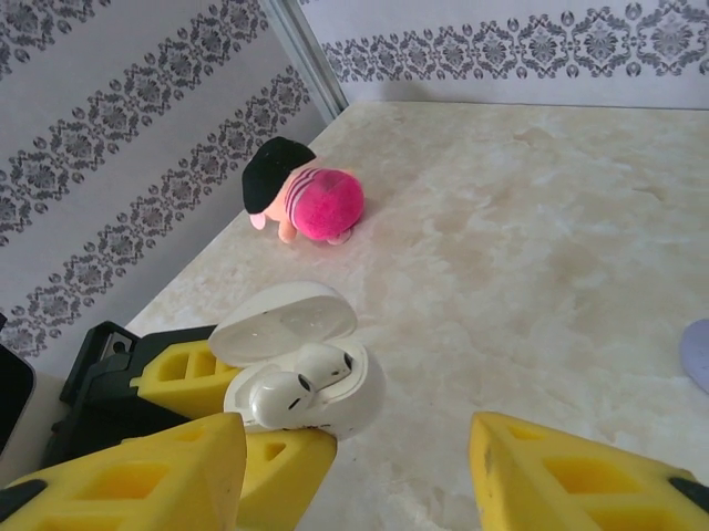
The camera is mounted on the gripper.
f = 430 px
1. Comparing the pink soft toy with the white oval plastic charging case located at (286, 315), which one lies closer to the fingertips of the gripper?
A. the pink soft toy
B. the white oval plastic charging case
B
2. in terms of distance from the camera, is the pink soft toy farther or closer than the white earbud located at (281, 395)?
A. farther
B. closer
A
3. In this photo, which way must the white earbud travel vertically to reach the white oval plastic charging case located at (286, 315): up or down?
A. up
B. down
A
